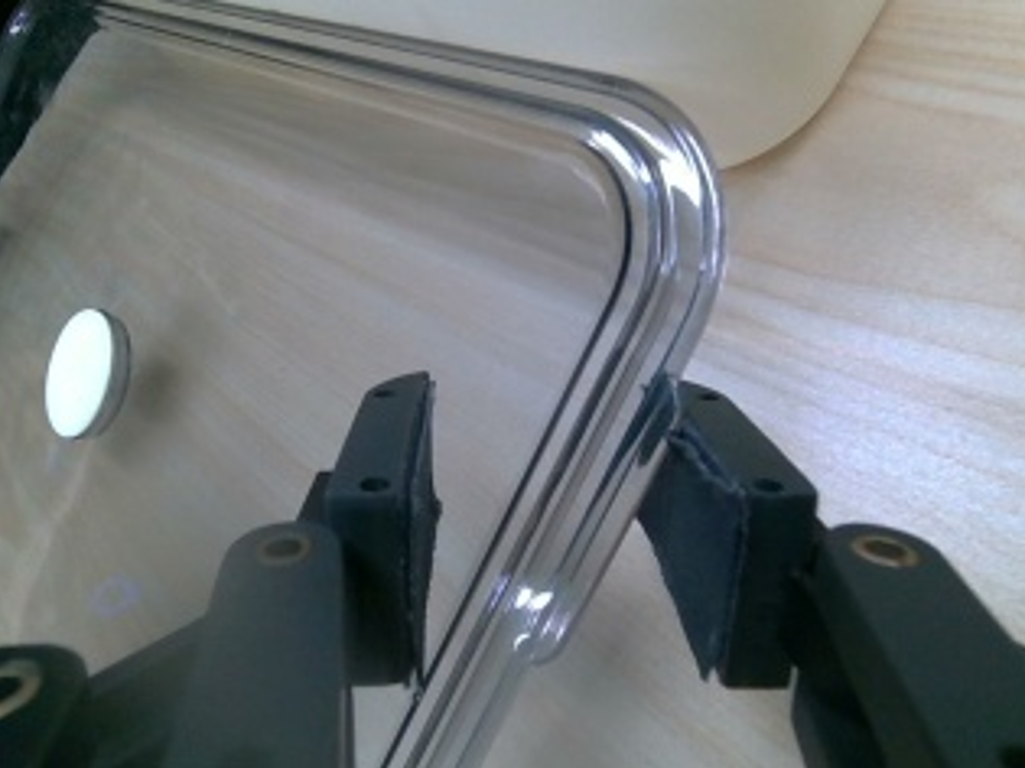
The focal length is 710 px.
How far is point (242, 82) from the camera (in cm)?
22.4
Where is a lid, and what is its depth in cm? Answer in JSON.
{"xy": [297, 209], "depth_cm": 19.8}
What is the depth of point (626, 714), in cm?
11.4
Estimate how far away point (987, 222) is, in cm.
11.0
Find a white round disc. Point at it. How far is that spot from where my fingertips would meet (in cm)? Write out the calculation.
Where the fingertips would meet: pixel (532, 429), depth ≈ 11.2 cm
White round disc: pixel (89, 366), depth ≈ 19.3 cm
Ahead = object depth − fingertip depth = 19.3 − 11.2 = 8.1 cm
Right of the fingertips ≈ -11.5 cm
Down from the fingertips ≈ -1.3 cm
Total distance = √(ahead² + right² + down²) = √(8.1² + (-11.5)² + (-1.3)²) = 14.1 cm
